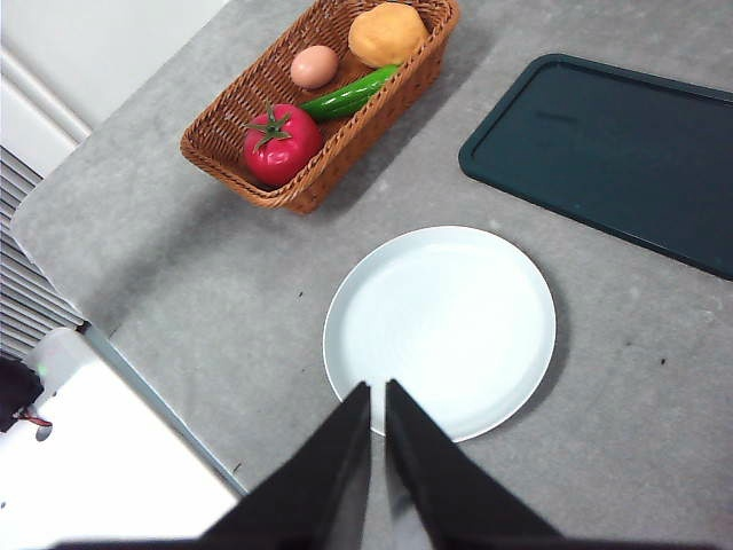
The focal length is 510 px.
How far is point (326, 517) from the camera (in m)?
0.071
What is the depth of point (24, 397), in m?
0.518
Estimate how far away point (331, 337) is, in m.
0.437
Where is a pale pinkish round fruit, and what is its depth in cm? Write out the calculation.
Position in the image: (315, 65)
Edges: (290, 68), (337, 68)
Size in pixels = 337 - 290 = 47 px
True size ≈ 5.3 cm
Depth = focal length * true size / size in pixels = 510 * 5.3 / 47 = 57.5 cm
